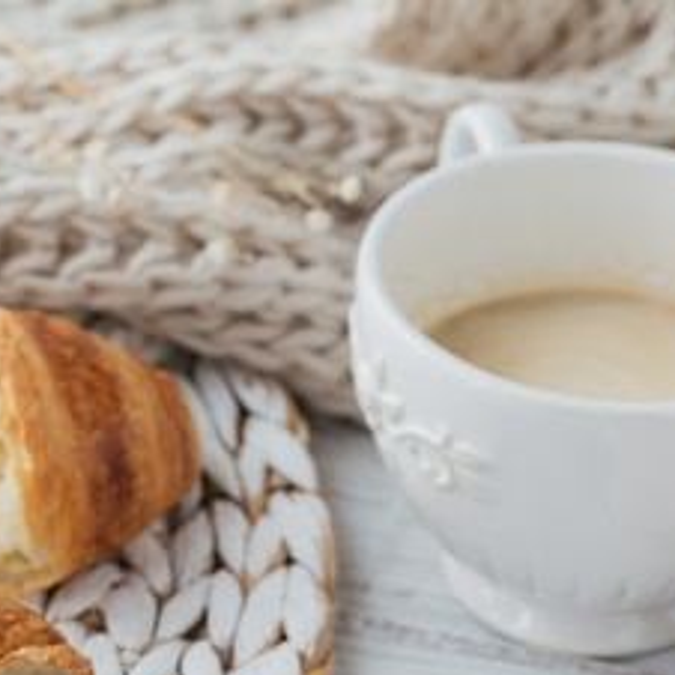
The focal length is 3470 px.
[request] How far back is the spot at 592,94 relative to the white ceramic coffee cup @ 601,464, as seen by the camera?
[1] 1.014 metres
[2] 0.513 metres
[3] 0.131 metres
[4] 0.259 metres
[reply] 3
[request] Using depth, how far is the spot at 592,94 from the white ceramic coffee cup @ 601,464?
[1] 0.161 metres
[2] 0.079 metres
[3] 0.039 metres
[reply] 1
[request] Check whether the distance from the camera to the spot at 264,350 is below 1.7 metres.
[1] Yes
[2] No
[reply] 1
